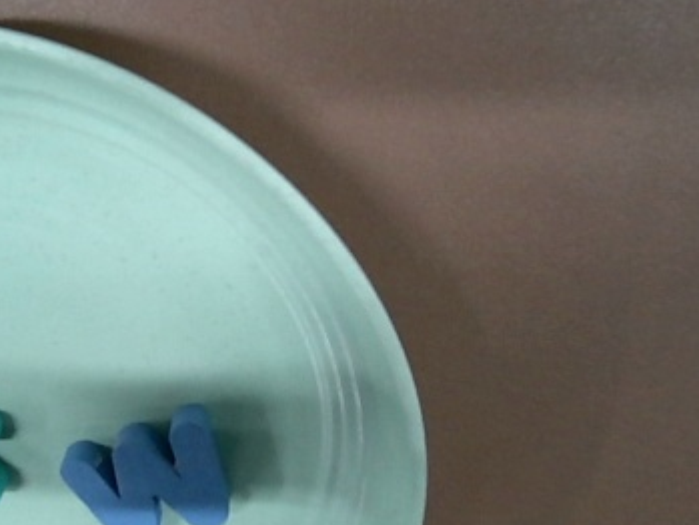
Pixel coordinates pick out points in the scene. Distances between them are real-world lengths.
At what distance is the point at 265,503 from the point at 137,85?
0.373 feet

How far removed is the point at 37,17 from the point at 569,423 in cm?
15.4

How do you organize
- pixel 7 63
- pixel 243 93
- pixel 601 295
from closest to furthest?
pixel 7 63
pixel 243 93
pixel 601 295

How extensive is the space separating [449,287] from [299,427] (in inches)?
1.93

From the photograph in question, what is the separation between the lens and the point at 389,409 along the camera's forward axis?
6.49 inches

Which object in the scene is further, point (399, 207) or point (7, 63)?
point (399, 207)

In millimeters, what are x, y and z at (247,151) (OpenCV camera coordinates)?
(-18, -20, 137)

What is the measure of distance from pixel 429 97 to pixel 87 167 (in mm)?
73

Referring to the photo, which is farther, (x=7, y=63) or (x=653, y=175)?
(x=653, y=175)

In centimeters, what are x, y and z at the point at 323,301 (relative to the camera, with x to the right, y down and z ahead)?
(-0.6, 0.8, 16.8)

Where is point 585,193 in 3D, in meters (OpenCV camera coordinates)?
(0.050, -0.015, 0.175)

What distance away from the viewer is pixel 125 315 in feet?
0.575

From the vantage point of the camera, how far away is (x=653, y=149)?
17.3 cm

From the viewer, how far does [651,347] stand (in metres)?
0.190

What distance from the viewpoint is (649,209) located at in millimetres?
177

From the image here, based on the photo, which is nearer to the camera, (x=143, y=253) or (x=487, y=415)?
(x=143, y=253)

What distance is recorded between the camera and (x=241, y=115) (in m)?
0.164

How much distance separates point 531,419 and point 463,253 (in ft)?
0.157

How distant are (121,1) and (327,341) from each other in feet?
0.276

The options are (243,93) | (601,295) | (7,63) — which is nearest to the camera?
(7,63)

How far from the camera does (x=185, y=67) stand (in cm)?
15.9

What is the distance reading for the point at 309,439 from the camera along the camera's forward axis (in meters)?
0.188

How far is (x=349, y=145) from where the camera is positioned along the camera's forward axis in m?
0.168
